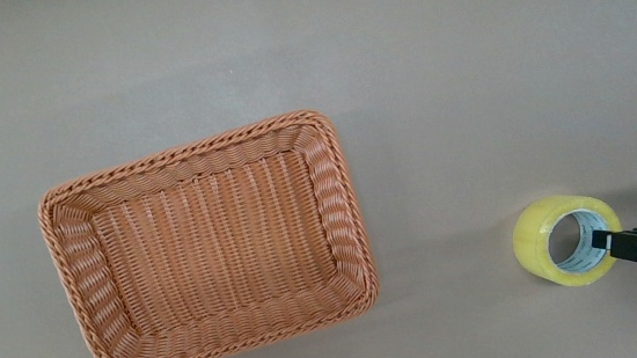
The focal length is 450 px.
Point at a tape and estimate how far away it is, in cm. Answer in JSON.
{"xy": [534, 241], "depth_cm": 54.9}
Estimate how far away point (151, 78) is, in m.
0.531
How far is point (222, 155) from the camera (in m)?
0.514
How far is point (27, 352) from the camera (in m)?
0.575
